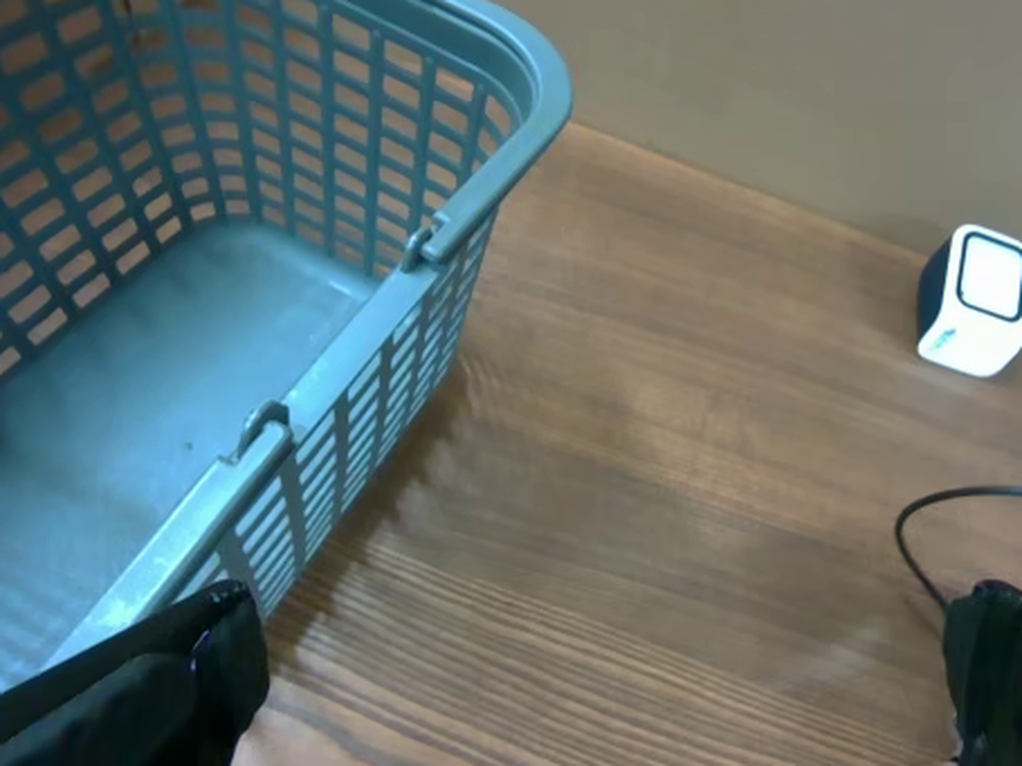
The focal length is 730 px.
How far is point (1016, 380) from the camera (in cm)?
74.4
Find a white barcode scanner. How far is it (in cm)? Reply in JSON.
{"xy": [978, 279], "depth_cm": 70.1}
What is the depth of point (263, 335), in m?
0.556
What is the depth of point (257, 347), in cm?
55.1
